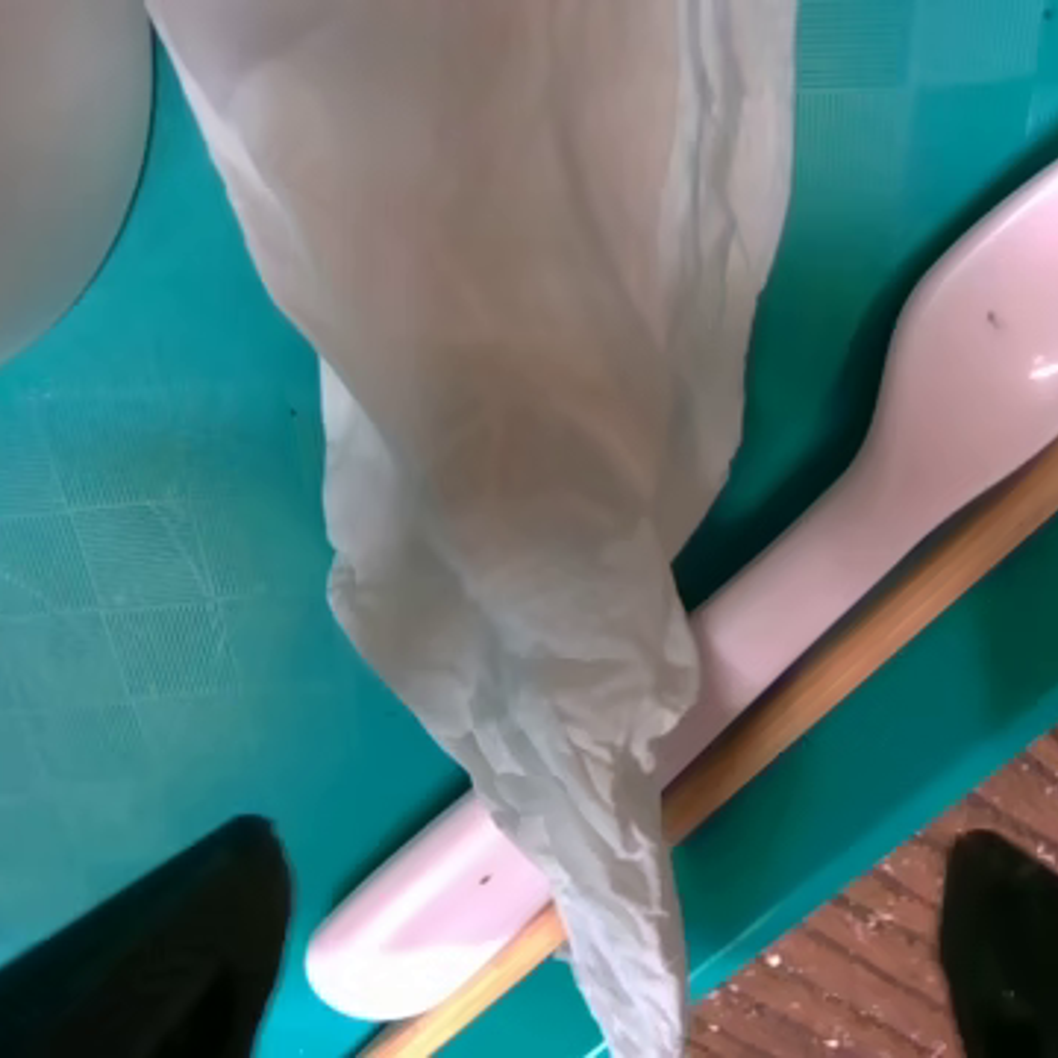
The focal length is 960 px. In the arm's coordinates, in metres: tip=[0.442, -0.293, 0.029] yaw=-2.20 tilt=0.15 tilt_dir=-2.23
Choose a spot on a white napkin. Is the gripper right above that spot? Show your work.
White napkin: pixel (506, 160)
Where the gripper would land: (608, 868)
Offset right in the picture ≈ -0.007 m
Offset up in the picture ≈ 0.066 m
Picture right, in the arm's axes = (cos(yaw), sin(yaw)) = (cos(-2.20), sin(-2.20)) = (-0.589, -0.808)
Picture up, in the arm's axes = (-sin(yaw), cos(yaw)) = (0.808, -0.589)
Move = offset right × picture right + offset up × picture up = -0.007 × (-0.589, -0.808) + 0.066 × (0.808, -0.589) = (0.057, -0.033) m
Goal = tip + move = (0.442, -0.293) + (0.057, -0.033) = (0.499, -0.326) m
Distance to move = √(0.057² + (-0.033)²) = 0.066 m
Lined up (within 0.02 m)? 0.066 ≥ 0.02, so no
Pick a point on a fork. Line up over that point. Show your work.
Fork: pixel (1056, 295)
Where the gripper would land: (608, 868)
Offset right in the picture ≈ 0.049 m
Offset up in the picture ≈ 0.052 m
Picture right, in the arm's axes = (cos(yaw), sin(yaw)) = (cos(-2.20), sin(-2.20)) = (-0.589, -0.808)
Picture up, in the arm's axes = (-sin(yaw), cos(yaw)) = (0.808, -0.589)
Move = offset right × picture right + offset up × picture up = 0.049 × (-0.589, -0.808) + 0.052 × (0.808, -0.589) = (0.013, -0.070) m
Goal = tip + move = (0.442, -0.293) + (0.013, -0.070) = (0.455, -0.363) m
Distance to move = √(0.013² + (-0.070)²) = 0.071 m
Already lined up (within 0.02 m)? 0.071 ≥ 0.02, so no
